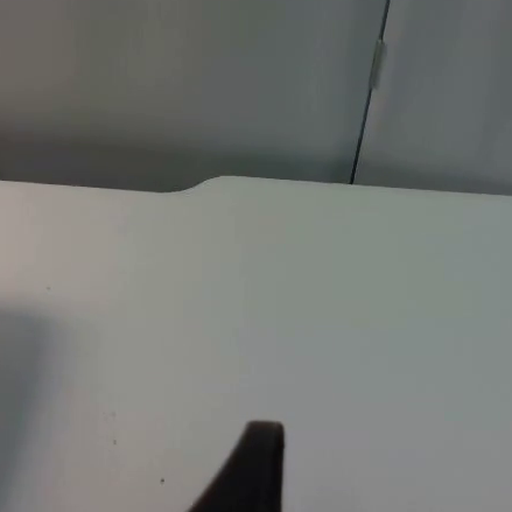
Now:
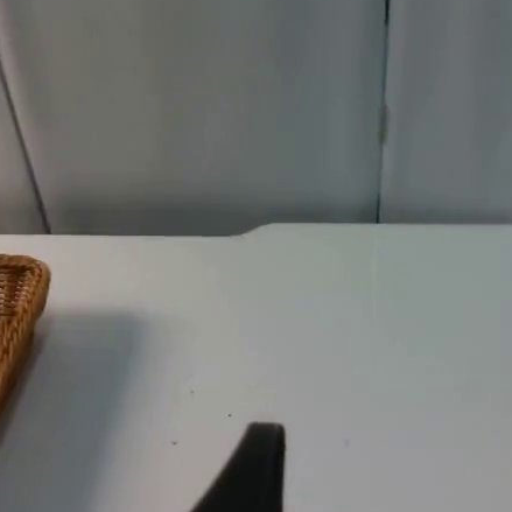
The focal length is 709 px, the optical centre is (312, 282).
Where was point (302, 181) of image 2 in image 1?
[266, 126]
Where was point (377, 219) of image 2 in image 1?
[355, 174]
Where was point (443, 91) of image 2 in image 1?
[458, 31]
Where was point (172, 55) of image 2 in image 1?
out of view
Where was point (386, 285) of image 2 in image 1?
[366, 280]
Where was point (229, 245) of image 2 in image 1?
[172, 210]
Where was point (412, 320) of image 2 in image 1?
[397, 336]
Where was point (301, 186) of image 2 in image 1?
[265, 131]
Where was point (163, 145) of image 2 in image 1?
[85, 71]
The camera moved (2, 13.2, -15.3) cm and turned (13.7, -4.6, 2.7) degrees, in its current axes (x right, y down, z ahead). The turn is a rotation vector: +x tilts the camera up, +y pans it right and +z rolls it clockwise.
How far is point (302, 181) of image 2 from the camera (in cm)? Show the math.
In image 1: (266, 126)
Lens distortion: small
With the camera's turn undone = (266, 126) rotated by (-13.7, 4.6, -2.7) degrees = (320, 299)
Disparity in y = 299 - 181 = 118 px
Pixels from centre = 299 - 282 = 17 px
Depth = (focal length * move down - pixels from centre * move ahead) / disparity = (709 * 13.2 - 17 * (-15.3)) / 118 = (9358.8 - (-260.1)) / 118 = 9618.9 / 118 = 81.5 cm
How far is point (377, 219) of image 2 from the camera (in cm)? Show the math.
In image 1: (355, 174)
Lens distortion: small
With the camera's turn undone = (355, 174) rotated by (-13.7, 4.6, -2.7) degrees = (411, 341)
Disparity in y = 341 - 219 = 122 px
Pixels from centre = 341 - 282 = 59 px
Depth = (focal length * move down - pixels from centre * move ahead) / disparity = (709 * 13.2 - 59 * (-15.3)) / 122 = (9358.8 - (-902.7)) / 122 = 10261.5 / 122 = 84.1 cm
